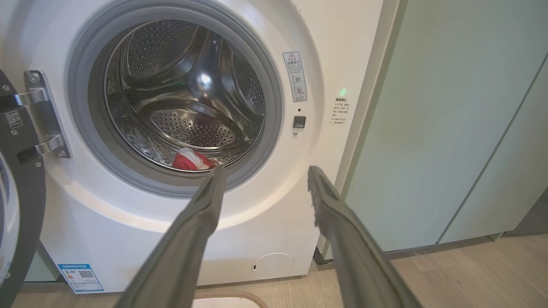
Query: Which sits in front relative to the camera, the surface at <237, 295> or the surface at <207, 71>?
[1] the surface at <237, 295>
[2] the surface at <207, 71>
Result: 1
Query: Find the depth of the surface at <346, 28>.
[1] 13.9 cm
[2] 30.4 cm
Result: 2
Query: What's the distance between the surface at <207, 71> and the surface at <237, 295>?
[1] 123.3 cm
[2] 56.9 cm
Result: 2
Query: The surface at <127, 205> vs the surface at <406, 22>: is the first one nearer the camera?
[1] No
[2] Yes
Result: 1
Query: Can you tell how much farther the camera is from the surface at <287, 288> than from the surface at <317, 66>?
[1] 25.3 cm
[2] 35.6 cm
Result: 1
Query: The surface at <317, 66> to the surface at <127, 205>, how far?
[1] 22.4 cm
[2] 43.0 cm
Result: 2
